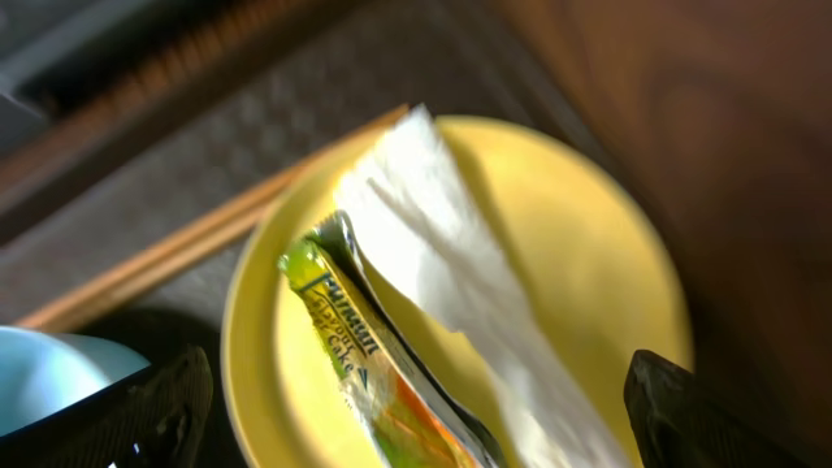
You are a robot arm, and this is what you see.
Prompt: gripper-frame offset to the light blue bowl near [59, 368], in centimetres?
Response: 16.0 left; 6.4 down; 7.4 forward

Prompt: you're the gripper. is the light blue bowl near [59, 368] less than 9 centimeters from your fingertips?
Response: No.

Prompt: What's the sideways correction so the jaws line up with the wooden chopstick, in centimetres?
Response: 8.3 left

